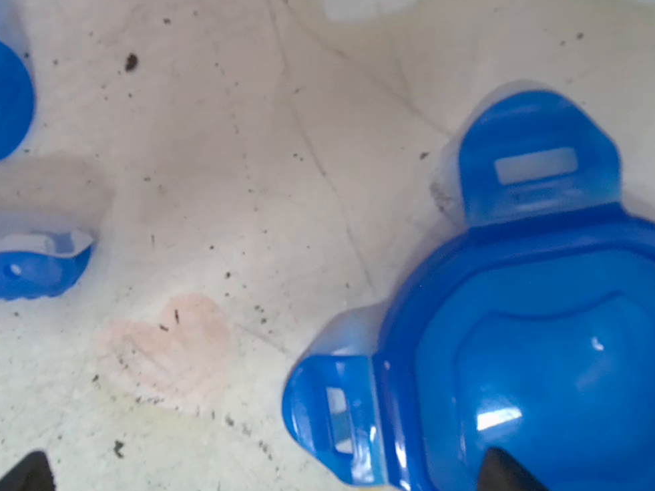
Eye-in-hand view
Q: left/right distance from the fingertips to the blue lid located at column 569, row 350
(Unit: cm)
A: 7.2 cm to the right or so.
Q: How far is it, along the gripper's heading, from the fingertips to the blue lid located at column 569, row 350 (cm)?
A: The blue lid located at column 569, row 350: 1.9 cm.
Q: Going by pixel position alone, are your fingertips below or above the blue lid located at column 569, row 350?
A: The fingertips appear below the blue lid located at column 569, row 350 in the image.
